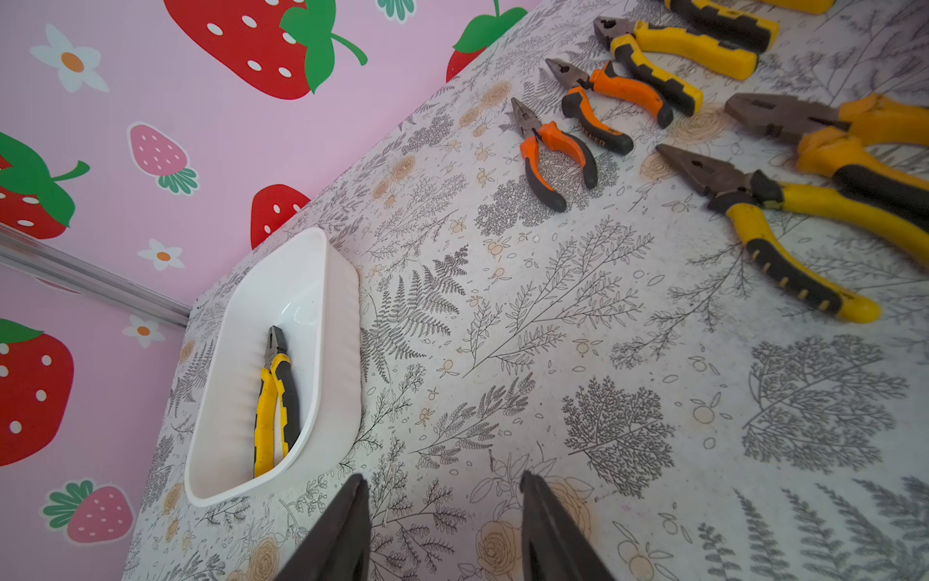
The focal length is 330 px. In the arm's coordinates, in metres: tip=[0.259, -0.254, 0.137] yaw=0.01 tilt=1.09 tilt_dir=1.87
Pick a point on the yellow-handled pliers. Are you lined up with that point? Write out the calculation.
Yellow-handled pliers: at (278, 388)
Going straight down, the gripper lands at: (556, 499)
Error right in the picture ≈ -0.262 m
Error up in the picture ≈ 0.097 m
Picture right, in the arm's axes = (cos(yaw), sin(yaw)) = (cos(0.01), sin(0.01)) = (1.000, 0.010)
Picture up, in the arm's axes = (-sin(yaw), cos(yaw)) = (-0.010, 1.000)
Move = error right × picture right + error up × picture up = -0.262 × (1.000, 0.010) + 0.097 × (-0.010, 1.000) = (-0.263, 0.094) m
New position = tip + move = (0.259, -0.254) + (-0.263, 0.094) = (-0.004, -0.160) m
Length of the move = √((-0.263)² + 0.094²) = 0.279 m
Lined up (within 0.02 m)? 0.279 ≥ 0.02, so no
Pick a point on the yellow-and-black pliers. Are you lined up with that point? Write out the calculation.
Yellow-and-black pliers: at (740, 192)
Going straight down, the gripper lands at: (556, 499)
Error right in the picture ≈ 0.141 m
Error up in the picture ≈ 0.151 m
Picture right, in the arm's axes = (cos(yaw), sin(yaw)) = (cos(0.01), sin(0.01)) = (1.000, 0.010)
Picture up, in the arm's axes = (-sin(yaw), cos(yaw)) = (-0.010, 1.000)
Move = error right × picture right + error up × picture up = 0.141 × (1.000, 0.010) + 0.151 × (-0.010, 1.000) = (0.139, 0.152) m
New position = tip + move = (0.259, -0.254) + (0.139, 0.152) = (0.398, -0.102) m
Length of the move = √(0.139² + 0.152²) = 0.206 m
Lined up (within 0.02 m)? 0.206 ≥ 0.02, so no
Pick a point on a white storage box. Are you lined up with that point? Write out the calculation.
White storage box: at (298, 291)
Going straight down, the gripper lands at: (556, 499)
Error right in the picture ≈ -0.285 m
Error up in the picture ≈ 0.217 m
Picture right, in the arm's axes = (cos(yaw), sin(yaw)) = (cos(0.01), sin(0.01)) = (1.000, 0.010)
Picture up, in the arm's axes = (-sin(yaw), cos(yaw)) = (-0.010, 1.000)
Move = error right × picture right + error up × picture up = -0.285 × (1.000, 0.010) + 0.217 × (-0.010, 1.000) = (-0.287, 0.214) m
New position = tip + move = (0.259, -0.254) + (-0.287, 0.214) = (-0.028, -0.040) m
Length of the move = √((-0.287)² + 0.214²) = 0.358 m
Lined up (within 0.02 m)? 0.358 ≥ 0.02, so no
